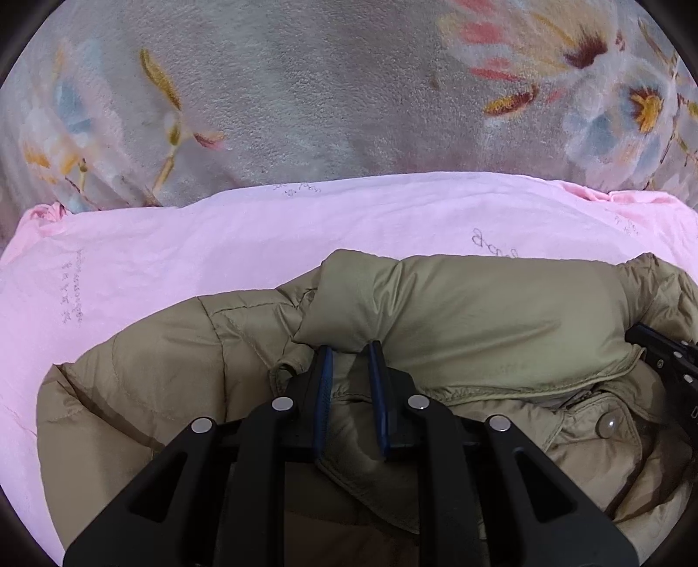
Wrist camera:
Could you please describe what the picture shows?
The picture shows a black gripper in front of a padded olive-tan garment lying on pink fabric, with a grey floral-patterned fabric behind it and another black device at the right edge.
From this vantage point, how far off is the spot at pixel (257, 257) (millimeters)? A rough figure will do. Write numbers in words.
one hundred fifty-seven millimetres
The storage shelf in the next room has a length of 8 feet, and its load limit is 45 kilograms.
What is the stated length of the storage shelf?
The stated length of the storage shelf is 8 feet.
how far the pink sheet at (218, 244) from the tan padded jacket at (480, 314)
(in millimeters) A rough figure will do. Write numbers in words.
one hundred sixty-six millimetres
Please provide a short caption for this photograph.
Black gripper jaws reach toward a padded olive-tan garment on pink fabric.
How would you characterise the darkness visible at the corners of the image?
Dark, rounded vignetting.
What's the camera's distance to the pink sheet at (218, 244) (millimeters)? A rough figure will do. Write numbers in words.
one hundred seventy millimetres
